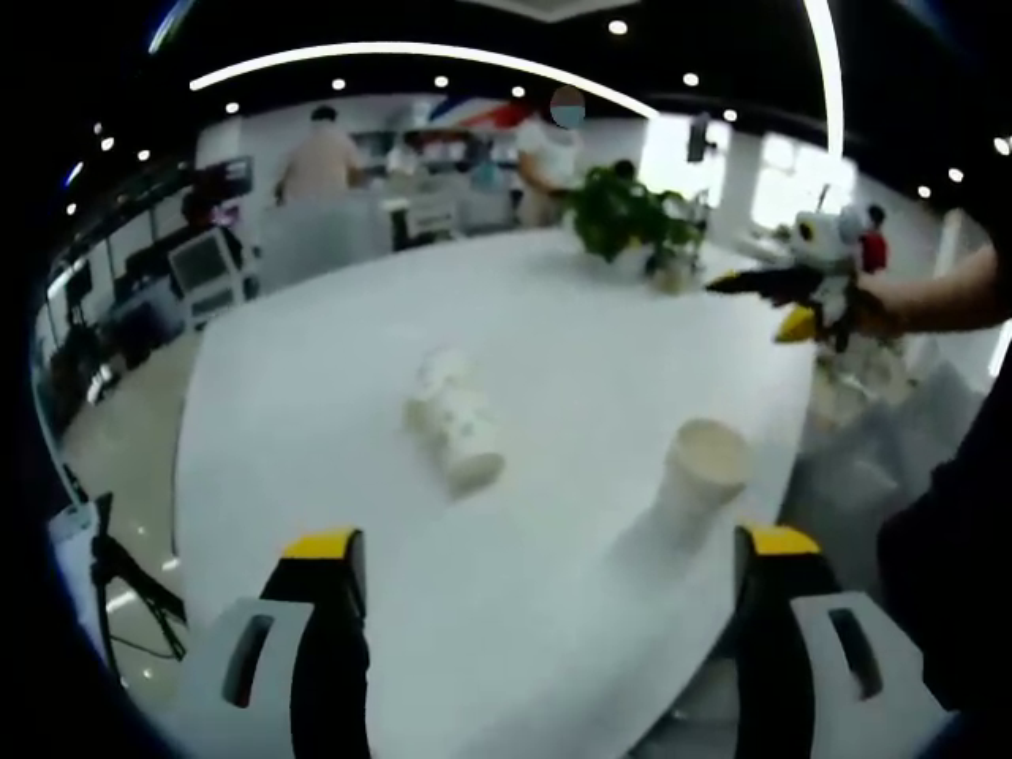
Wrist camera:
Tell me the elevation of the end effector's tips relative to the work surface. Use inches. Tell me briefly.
The drop is 6.3 in.

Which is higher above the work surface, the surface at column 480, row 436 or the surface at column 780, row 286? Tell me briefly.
The surface at column 780, row 286 is higher.

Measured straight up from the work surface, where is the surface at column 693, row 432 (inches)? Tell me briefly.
Its height is 4.1 in.

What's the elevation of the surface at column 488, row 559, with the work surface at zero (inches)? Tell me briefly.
Its height is 0.0 in.

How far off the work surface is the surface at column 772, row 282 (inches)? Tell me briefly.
Its height is 8.2 in.

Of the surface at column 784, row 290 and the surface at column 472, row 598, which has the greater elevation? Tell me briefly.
It's the surface at column 784, row 290.

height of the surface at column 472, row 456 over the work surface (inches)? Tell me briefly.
It's 1.8 in up.

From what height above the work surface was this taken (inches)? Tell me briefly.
The camera is at 10.8 in.

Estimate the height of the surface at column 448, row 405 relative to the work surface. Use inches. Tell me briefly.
Its height is 2.3 in.

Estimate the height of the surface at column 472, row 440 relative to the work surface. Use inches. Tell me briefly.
Its height is 2.0 in.

